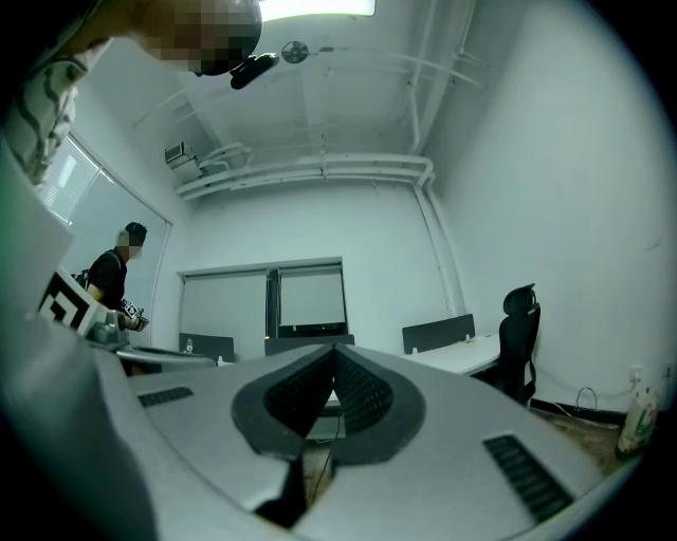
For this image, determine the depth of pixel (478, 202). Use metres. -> Close to 1.279 m.
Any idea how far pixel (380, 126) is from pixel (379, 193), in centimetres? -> Approximately 107.5 cm.
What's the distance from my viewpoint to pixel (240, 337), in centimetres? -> The camera is 149.3 cm from pixel (240, 337).
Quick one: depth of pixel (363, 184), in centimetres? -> Somewhere near 199.9 cm.
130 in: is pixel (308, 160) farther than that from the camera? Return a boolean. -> false
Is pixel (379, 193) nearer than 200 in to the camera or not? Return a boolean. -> true
